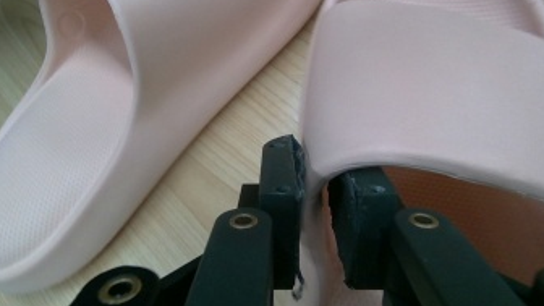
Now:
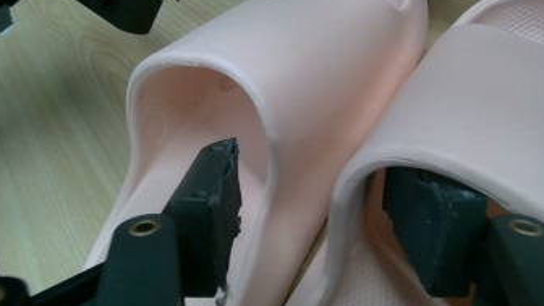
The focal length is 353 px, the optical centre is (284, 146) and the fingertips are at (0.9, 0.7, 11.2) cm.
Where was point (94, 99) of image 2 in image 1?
[8, 43]
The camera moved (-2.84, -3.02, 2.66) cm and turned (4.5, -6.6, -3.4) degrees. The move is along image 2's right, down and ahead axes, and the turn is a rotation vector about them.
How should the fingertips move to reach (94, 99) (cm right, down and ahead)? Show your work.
Match in image 1: (8, 43)
Lens distortion: small
Corrected for the turn = (8, 43) rotated by (-4.5, 6.6, 3.4) degrees = (78, 66)
Shift in y = 66 - 99 = -33 px
Pixels from centre = 66 - 146 = -80 px
Depth = (focal length · move down - pixels from centre · move ahead) / shift = (353 · (-3.02) - (-80) · 2.66) / (-33) = (-1066.06 - (-212.8)) / (-33) = -853.26 / (-33) = 25.9 cm
Right of the camera = (x - centre x) · depth / focal length = (94 - 284) · 25.9 / 353 = -13.9 cm
Down from the camera = (y - centre y) · depth / focal length = (99 - 146) · 25.9 / 353 = -3.4 cm
Offset = (right, down, depth) - fingertips = (-13.9, -3.4, 25.9) - (0.9, 0.7, 11.2) = (-14.8, -4.1, 14.7) cm
Between the fingers? no
